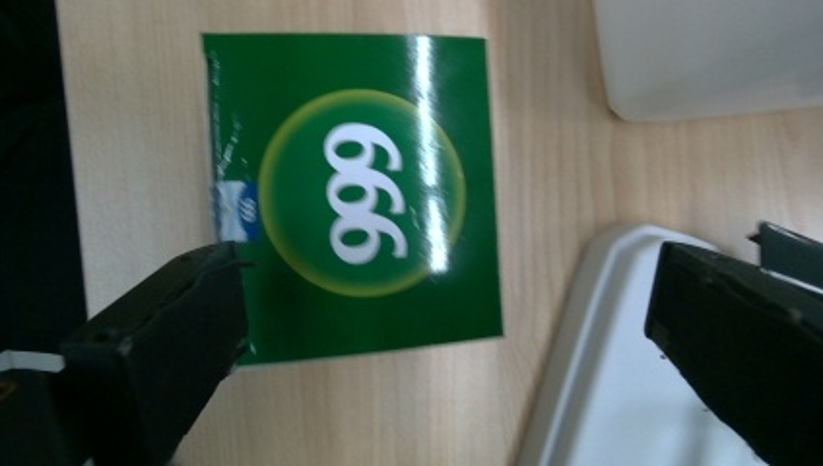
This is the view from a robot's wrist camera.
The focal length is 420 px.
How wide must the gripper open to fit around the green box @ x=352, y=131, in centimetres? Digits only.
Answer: 7.2
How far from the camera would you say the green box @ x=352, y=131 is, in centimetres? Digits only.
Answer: 10.9
